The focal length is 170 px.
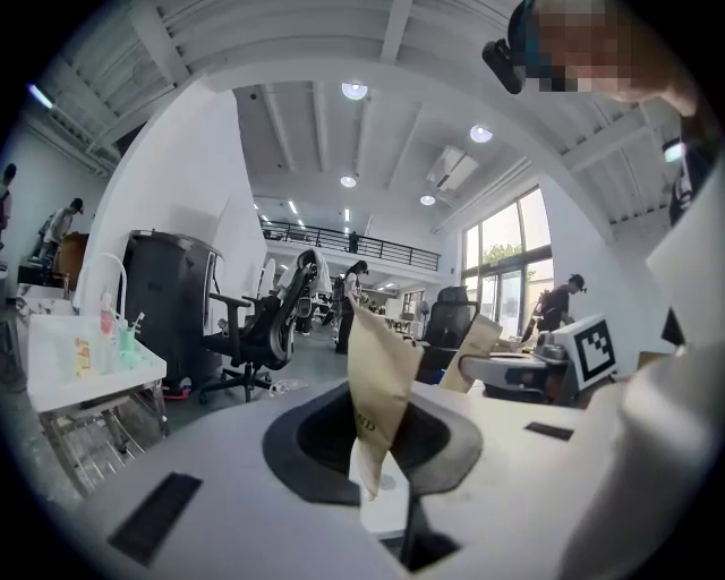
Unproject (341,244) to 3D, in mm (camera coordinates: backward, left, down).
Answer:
(-6655, 958, -1877)

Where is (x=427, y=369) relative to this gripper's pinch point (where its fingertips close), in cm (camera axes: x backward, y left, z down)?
(-102.3, -44.3, 52.1)

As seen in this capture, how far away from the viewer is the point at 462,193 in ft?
16.411

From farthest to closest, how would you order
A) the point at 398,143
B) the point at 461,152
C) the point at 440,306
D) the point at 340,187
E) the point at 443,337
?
1. the point at 340,187
2. the point at 398,143
3. the point at 461,152
4. the point at 440,306
5. the point at 443,337

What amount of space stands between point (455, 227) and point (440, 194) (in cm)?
141.9

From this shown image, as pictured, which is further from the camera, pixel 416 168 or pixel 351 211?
pixel 351 211

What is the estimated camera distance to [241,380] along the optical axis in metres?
0.976

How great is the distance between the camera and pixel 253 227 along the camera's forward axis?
10.362 feet

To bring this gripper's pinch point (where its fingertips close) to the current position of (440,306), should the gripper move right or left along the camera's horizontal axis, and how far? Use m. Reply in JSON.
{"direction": "right", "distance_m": 0.711}

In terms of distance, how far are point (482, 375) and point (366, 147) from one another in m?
6.631

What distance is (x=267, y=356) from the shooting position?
3.028 ft

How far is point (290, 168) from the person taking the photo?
544.2 cm

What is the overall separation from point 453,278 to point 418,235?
7.523 feet

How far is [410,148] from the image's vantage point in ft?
14.333

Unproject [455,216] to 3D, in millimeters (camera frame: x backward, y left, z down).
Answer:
(-5445, -3257, -2669)

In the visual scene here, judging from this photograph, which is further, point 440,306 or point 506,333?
point 506,333

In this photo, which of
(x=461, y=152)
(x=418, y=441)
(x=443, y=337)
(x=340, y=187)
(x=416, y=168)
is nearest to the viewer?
(x=418, y=441)

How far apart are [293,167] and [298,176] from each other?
1.345 ft

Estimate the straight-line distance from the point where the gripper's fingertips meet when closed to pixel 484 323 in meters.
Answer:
0.165

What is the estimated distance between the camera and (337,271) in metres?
6.756

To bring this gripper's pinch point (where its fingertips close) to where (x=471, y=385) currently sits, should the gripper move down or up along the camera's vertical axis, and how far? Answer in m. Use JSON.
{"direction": "down", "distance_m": 0.069}

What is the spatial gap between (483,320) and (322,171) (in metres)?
7.579

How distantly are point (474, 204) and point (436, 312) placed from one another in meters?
4.987

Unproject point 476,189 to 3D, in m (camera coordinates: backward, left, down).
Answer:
(-4.313, -3.458, -3.164)

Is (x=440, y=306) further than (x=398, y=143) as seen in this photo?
No

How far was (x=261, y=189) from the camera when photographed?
5877mm

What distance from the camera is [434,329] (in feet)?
4.944
